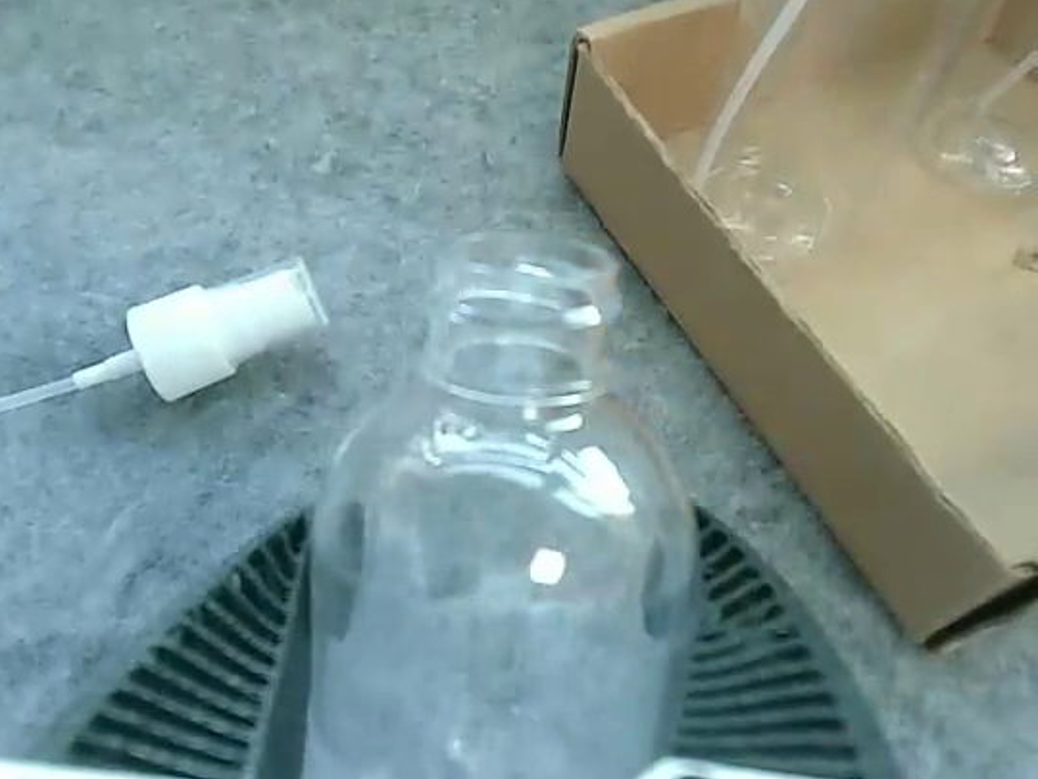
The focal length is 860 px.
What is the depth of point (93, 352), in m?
0.210
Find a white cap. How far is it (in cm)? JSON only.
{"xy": [195, 333], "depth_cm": 18.9}
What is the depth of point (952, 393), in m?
0.199
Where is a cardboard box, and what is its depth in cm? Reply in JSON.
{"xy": [881, 370], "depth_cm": 20.3}
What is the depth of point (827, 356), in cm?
15.9
